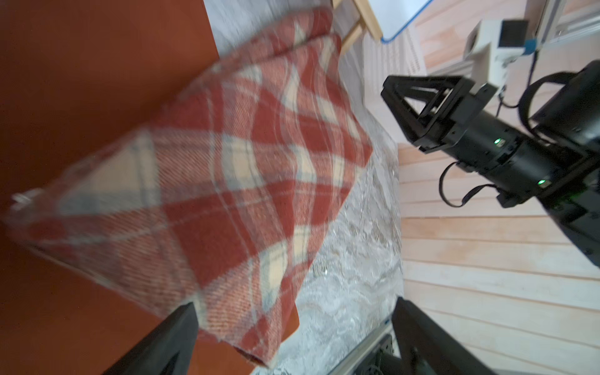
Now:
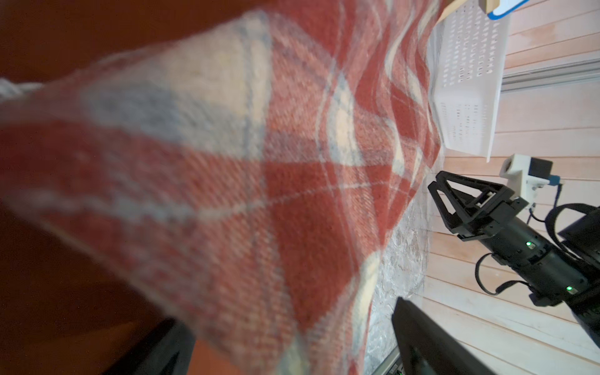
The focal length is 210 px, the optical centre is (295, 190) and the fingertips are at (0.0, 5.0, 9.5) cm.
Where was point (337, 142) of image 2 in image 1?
[236, 175]
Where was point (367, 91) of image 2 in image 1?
[268, 130]
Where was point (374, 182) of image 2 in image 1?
[275, 194]
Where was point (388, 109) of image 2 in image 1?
[295, 135]
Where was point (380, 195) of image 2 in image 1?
[281, 202]
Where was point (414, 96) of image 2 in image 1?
[326, 117]
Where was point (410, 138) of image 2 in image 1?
[323, 151]
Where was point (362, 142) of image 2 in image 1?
[263, 169]
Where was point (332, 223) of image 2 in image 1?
[224, 228]
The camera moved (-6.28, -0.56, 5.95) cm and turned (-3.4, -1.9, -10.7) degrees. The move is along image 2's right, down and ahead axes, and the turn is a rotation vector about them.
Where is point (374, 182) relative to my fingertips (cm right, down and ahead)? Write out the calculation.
In image 1: (275, 194)
Lens distortion: small
Without the rotation = (275, 194) rotated by (3.4, 1.9, 10.7) degrees = (283, 178)
Disparity in x = 283 − 374 = -91 px
Pixels from centre = 283 − 295 = -12 px
Depth = (focal length × move right − pixels from centre × move ahead) ÷ disparity = (210 × (-6.28) − (-12) × 5.95) ÷ (-91) = (-1318.8 − (-71.4)) ÷ (-91) = -1247.4 ÷ (-91) = 13.7 cm
Right of the camera = (x − centre x) × depth ÷ focal length = (374 − 295) × 13.7 ÷ 210 = 5.2 cm
Down from the camera = (y − centre y) × depth ÷ focal length = (182 − 190) × 13.7 ÷ 210 = -0.5 cm
From the fingertips = (right, down, depth) − fingertips = (5.2, -0.5, 13.7) − (0.0, 5.0, 9.5) = (5.2, -5.5, 4.2) cm
Between the fingers? no
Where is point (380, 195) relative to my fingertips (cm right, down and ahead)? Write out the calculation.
In image 1: (281, 202)
Lens distortion: small
Without the rotation = (281, 202) rotated by (3.4, 1.9, 10.7) degrees = (287, 187)
Disparity in x = 287 − 380 = -93 px
Pixels from centre = 287 − 295 = -8 px
Depth = (focal length × move right − pixels from centre × move ahead) ÷ disparity = (210 × (-6.28) − (-8) × 5.95) ÷ (-93) = (-1318.8 − (-47.6)) ÷ (-93) = -1271.2 ÷ (-93) = 13.7 cm
Right of the camera = (x − centre x) × depth ÷ focal length = (380 − 295) × 13.7 ÷ 210 = 5.5 cm
Down from the camera = (y − centre y) × depth ÷ focal length = (195 − 190) × 13.7 ÷ 210 = 0.3 cm
From the fingertips = (right, down, depth) − fingertips = (5.5, 0.3, 13.7) − (0.0, 5.0, 9.5) = (5.5, -4.7, 4.2) cm
Between the fingers? no
